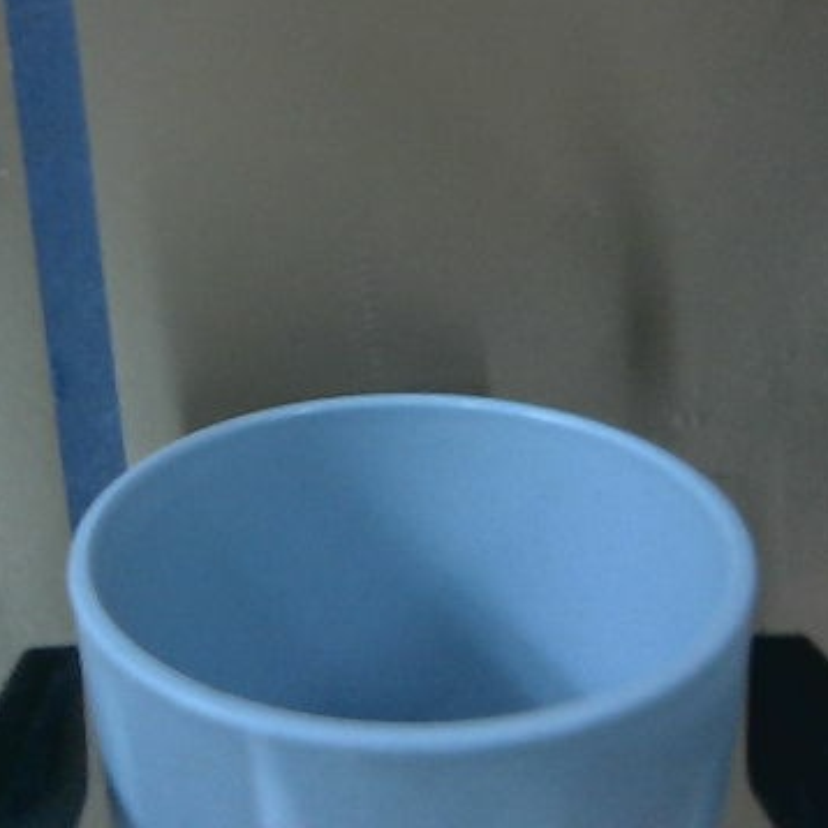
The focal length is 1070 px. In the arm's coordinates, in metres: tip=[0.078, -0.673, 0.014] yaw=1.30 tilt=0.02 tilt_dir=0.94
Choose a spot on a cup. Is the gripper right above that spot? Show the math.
Cup: pixel (366, 609)
Where the gripper would land: (405, 646)
Offset right in the picture ≈ -0.006 m
Offset up in the picture ≈ 0.006 m
Picture right, in the arm's axes = (cos(yaw), sin(yaw)) = (cos(1.30), sin(1.30)) = (0.267, 0.964)
Picture up, in the arm's axes = (-sin(yaw), cos(yaw)) = (-0.964, 0.267)
Move = offset right × picture right + offset up × picture up = -0.006 × (0.267, 0.964) + 0.006 × (-0.964, 0.267) = (-0.007, -0.004) m
New position = tip + move = (0.078, -0.673) + (-0.007, -0.004) = (0.071, -0.677) m
Distance to move = √((-0.007)² + (-0.004)²) = 0.008 m
Lined up (within 0.02 m)? 0.008 < 0.02, so yes
